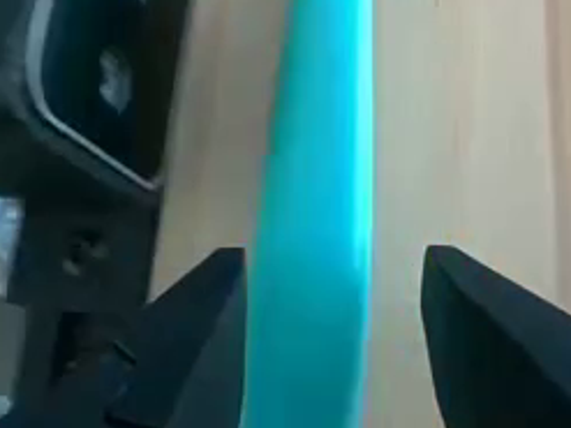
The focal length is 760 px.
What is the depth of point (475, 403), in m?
0.09
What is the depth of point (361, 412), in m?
0.11
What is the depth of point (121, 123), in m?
0.11
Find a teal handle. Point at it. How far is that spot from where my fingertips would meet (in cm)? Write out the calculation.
Where the fingertips would meet: at (354, 291), depth ≈ 10.9 cm
Teal handle: at (313, 246), depth ≈ 11.3 cm
Forward = object depth - fingertip depth = 11.3 - 10.9 = 0.4 cm
Right of the fingertips ≈ -0.6 cm
Down from the fingertips ≈ -0.6 cm
Distance = sqrt(forward^2 + right^2 + down^2) = sqrt(0.4^2 + (-0.6)^2 + (-0.6)^2) = 0.9 cm
